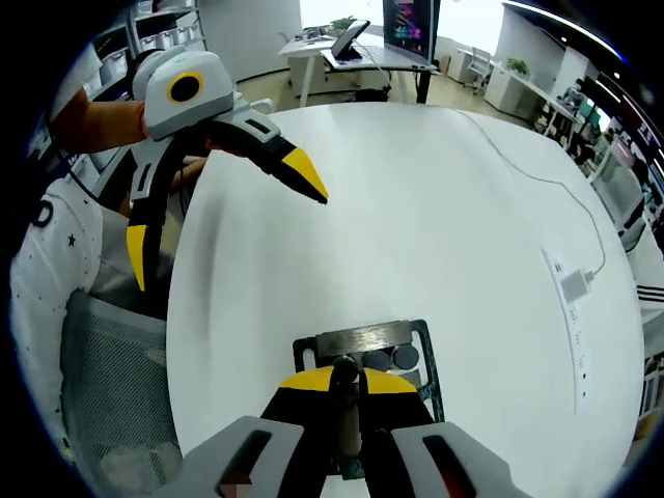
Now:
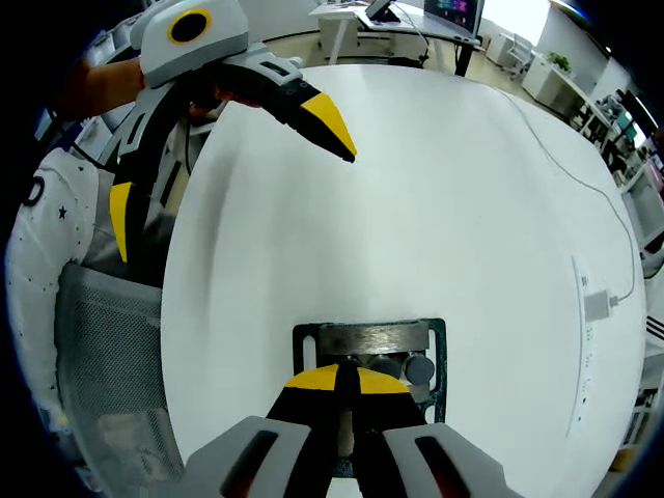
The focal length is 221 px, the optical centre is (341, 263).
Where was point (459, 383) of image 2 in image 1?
[450, 375]
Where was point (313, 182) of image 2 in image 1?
[297, 216]
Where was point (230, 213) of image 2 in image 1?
[225, 248]
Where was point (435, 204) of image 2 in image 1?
[404, 223]
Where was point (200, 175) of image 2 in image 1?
[194, 217]
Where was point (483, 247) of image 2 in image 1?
[453, 253]
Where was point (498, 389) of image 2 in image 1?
[491, 376]
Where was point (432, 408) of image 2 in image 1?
[428, 400]
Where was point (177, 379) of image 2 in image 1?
[184, 404]
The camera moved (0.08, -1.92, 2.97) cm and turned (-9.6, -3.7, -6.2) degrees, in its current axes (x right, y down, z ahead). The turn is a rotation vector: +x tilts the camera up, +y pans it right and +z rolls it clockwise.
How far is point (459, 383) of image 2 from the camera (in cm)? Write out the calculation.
Same point in image 1: (450, 375)
Lens distortion: too large to triangulate
Depth by eye ≈ 16.7 cm
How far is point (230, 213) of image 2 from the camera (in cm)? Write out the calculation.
Same point in image 1: (225, 248)
Lens distortion: too large to triangulate
Depth by eye ≈ 23.2 cm
